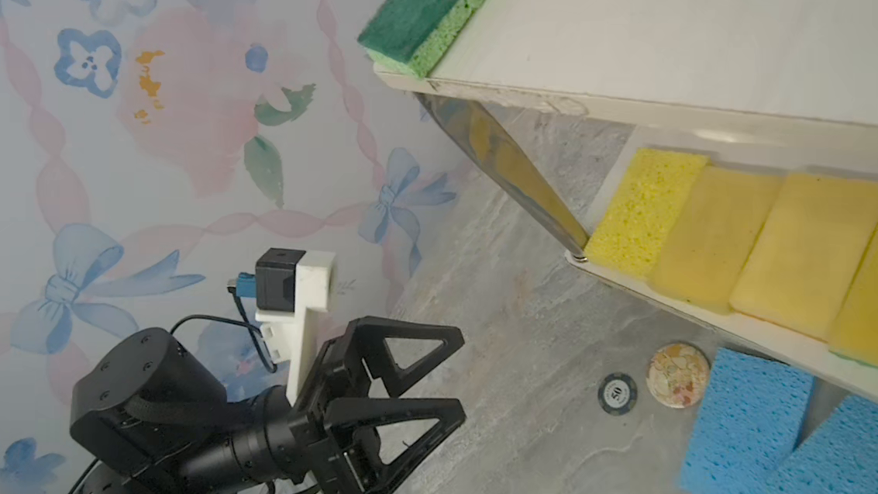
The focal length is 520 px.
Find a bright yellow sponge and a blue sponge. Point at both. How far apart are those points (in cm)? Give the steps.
Bright yellow sponge: at (653, 192), depth ≈ 49.7 cm
Blue sponge: at (875, 473), depth ≈ 35.6 cm
Gap in the image plane ≈ 22.4 cm
Depth gap = 49.7 − 35.6 = 14.1 cm
Distance = √(gap in the image plane² + depth gap²) = √(22.4² + 14.1²) = 26.5 cm
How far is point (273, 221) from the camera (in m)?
0.689
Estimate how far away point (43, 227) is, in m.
0.534
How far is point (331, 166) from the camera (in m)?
0.721
